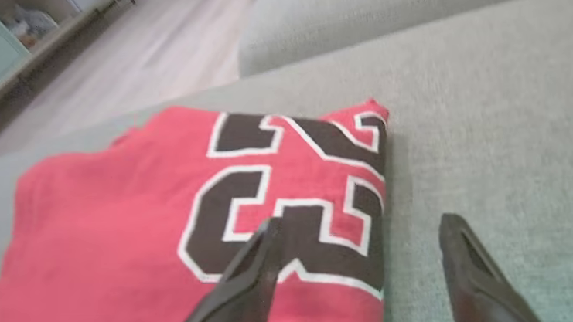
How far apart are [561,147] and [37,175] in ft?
0.831

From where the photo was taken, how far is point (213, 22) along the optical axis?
1.844m

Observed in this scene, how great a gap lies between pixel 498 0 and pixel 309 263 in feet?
1.254

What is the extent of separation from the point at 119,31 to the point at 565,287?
2.753 metres

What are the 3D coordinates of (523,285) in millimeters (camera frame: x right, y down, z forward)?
(74, 39, 105)

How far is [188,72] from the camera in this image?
1.525 m

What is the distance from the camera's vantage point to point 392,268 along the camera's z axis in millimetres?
131

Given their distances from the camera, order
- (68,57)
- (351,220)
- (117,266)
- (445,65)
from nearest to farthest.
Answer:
1. (351,220)
2. (117,266)
3. (445,65)
4. (68,57)

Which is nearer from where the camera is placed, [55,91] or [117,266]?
[117,266]

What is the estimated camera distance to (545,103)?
15.5 centimetres

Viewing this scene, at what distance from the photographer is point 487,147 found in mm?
150

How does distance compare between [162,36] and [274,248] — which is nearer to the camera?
[274,248]

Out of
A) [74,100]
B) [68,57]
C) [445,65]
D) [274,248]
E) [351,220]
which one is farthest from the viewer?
[68,57]

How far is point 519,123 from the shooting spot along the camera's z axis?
15.2 cm

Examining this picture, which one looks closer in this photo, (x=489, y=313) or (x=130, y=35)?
(x=489, y=313)

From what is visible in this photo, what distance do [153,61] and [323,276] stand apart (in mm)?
1836

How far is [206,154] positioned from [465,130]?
112 mm

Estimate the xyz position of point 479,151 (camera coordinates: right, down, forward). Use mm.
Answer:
(81, -5, 151)

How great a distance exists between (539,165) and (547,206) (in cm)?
2.0

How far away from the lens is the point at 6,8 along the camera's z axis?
2452 mm

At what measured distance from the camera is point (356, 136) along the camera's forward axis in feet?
0.503

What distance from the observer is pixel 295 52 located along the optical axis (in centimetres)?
47.5

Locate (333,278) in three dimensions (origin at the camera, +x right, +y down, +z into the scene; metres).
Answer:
(0.014, 0.035, 0.109)
